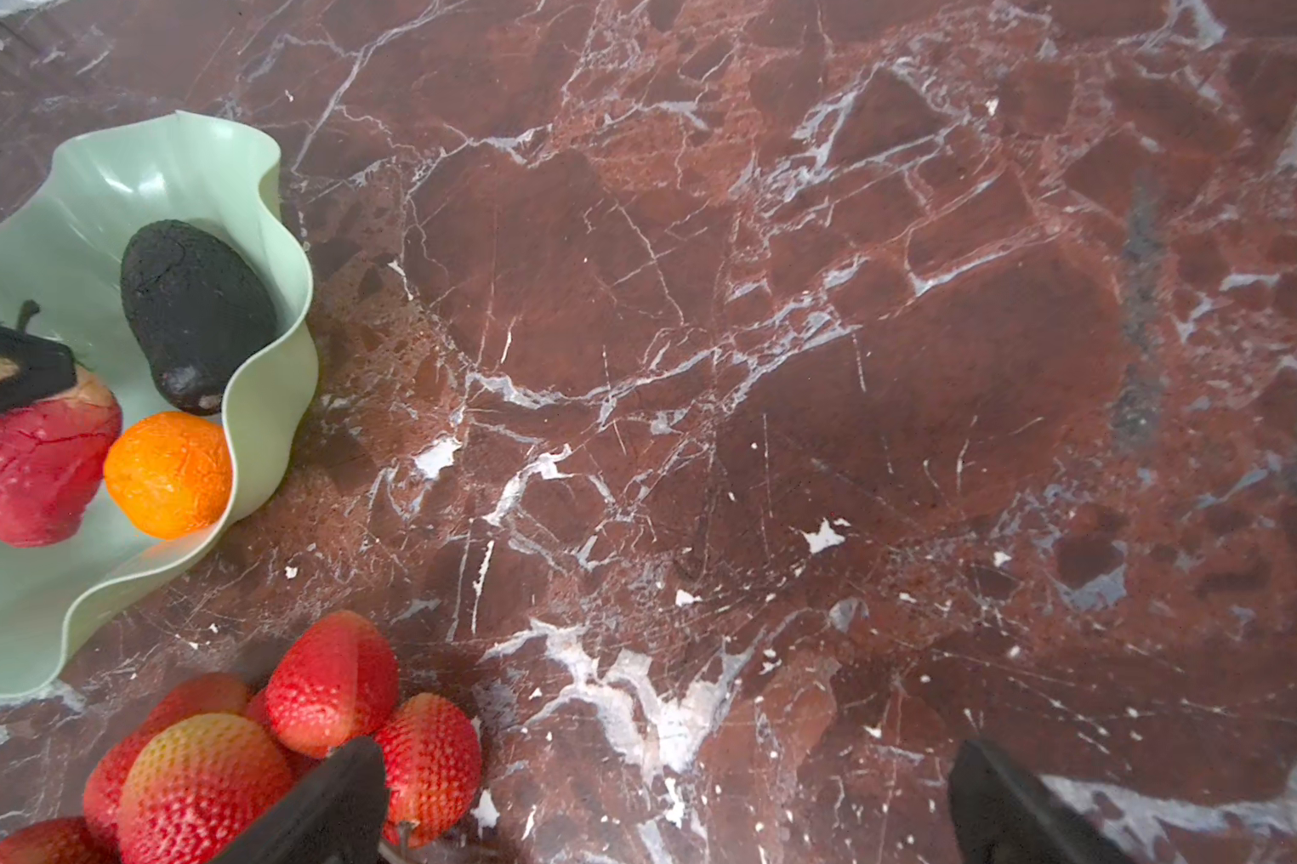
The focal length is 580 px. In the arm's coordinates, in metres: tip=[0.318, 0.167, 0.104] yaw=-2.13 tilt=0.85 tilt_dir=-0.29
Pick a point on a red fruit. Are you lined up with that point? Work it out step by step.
Red fruit: at (31, 469)
Going straight down, the gripper lands at: (746, 712)
Offset right in the picture ≈ -0.257 m
Offset up in the picture ≈ 0.081 m
Picture right, in the arm's axes = (cos(yaw), sin(yaw)) = (cos(-2.13), sin(-2.13)) = (-0.531, -0.848)
Picture up, in the arm's axes = (-sin(yaw), cos(yaw)) = (0.848, -0.531)
Move = offset right * picture right + offset up * picture up = -0.257 * (-0.531, -0.848) + 0.081 * (0.848, -0.531) = (0.205, 0.175) m
New position = tip + move = (0.318, 0.167) + (0.205, 0.175) = (0.523, 0.342) m
Length of the move = sqrt(0.205^2 + 0.175^2) = 0.270 m
Lined up (within 0.02 m)? 0.270 >= 0.02, so no
